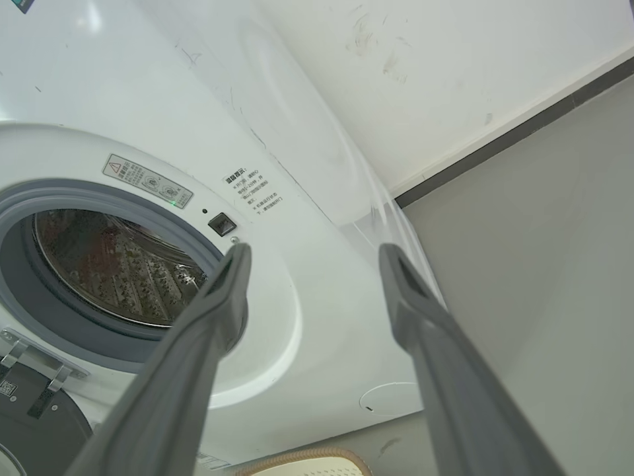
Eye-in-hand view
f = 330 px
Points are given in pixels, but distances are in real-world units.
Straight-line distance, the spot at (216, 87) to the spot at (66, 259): 0.48 m.
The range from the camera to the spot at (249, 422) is 0.57 m.
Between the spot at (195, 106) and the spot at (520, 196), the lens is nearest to the spot at (195, 106).
